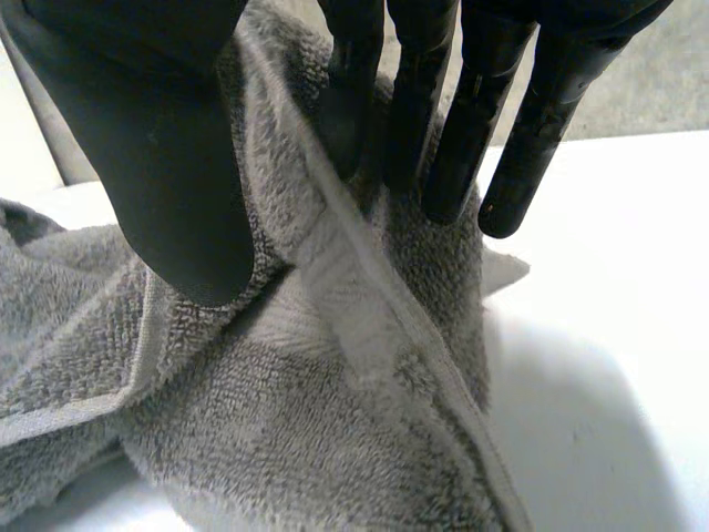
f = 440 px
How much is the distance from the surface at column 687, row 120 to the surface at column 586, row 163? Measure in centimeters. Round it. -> 16 cm.
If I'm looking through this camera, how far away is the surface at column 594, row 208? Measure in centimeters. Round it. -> 46 cm.
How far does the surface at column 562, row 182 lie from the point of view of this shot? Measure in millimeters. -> 523 mm.
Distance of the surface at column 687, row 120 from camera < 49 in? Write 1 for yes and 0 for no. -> 1
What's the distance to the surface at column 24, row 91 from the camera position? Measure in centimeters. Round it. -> 82 cm.
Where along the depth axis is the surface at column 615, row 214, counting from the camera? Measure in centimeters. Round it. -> 44 cm.
